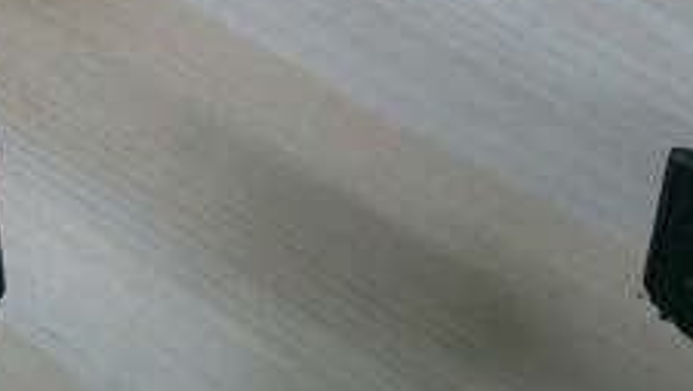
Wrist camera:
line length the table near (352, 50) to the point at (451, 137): 2.7 cm
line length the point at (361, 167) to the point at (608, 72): 5.2 cm
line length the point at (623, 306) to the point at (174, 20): 10.8 cm
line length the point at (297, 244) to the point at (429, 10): 5.6 cm
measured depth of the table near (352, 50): 14.0 cm
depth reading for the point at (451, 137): 13.8 cm
